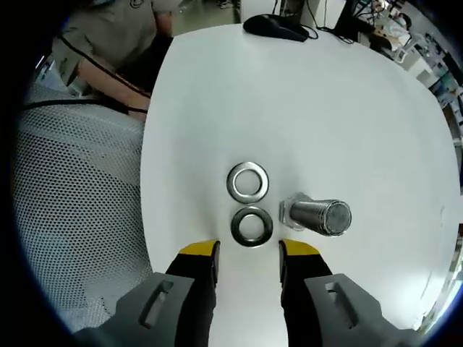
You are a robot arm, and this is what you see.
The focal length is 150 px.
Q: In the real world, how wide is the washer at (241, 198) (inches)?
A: 1.4 in
